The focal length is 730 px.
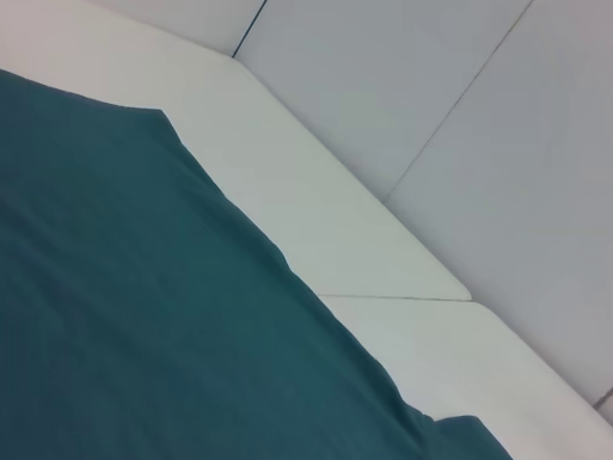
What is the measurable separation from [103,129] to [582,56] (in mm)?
558

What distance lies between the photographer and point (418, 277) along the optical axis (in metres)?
0.867

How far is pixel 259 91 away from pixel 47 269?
72.6 cm

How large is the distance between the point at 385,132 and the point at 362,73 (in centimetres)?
9.7

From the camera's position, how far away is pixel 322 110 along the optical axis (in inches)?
43.68

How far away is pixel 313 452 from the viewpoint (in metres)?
0.458

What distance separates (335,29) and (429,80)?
18.7 centimetres

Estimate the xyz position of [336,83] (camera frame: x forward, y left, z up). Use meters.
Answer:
(1.093, -0.045, 0.221)

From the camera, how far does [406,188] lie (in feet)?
3.342

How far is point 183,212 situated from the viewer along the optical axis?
629 mm

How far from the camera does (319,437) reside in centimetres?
47.5

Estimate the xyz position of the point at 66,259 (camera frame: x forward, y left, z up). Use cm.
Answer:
(47.4, 15.7, -2.0)

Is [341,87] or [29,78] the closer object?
[29,78]

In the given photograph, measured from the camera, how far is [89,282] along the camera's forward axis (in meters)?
0.467

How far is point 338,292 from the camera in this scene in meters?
0.692

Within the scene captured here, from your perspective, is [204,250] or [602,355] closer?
[204,250]

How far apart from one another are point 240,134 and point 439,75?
28.5cm

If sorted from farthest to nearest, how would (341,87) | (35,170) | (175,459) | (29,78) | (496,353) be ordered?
(341,87), (496,353), (29,78), (35,170), (175,459)

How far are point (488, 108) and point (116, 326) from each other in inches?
25.27

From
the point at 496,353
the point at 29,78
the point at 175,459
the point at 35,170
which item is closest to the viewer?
the point at 175,459

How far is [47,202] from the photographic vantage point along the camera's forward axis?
0.515 m

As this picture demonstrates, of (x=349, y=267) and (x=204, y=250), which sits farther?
(x=349, y=267)

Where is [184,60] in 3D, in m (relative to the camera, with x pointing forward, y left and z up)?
(1.026, 0.172, 0.240)
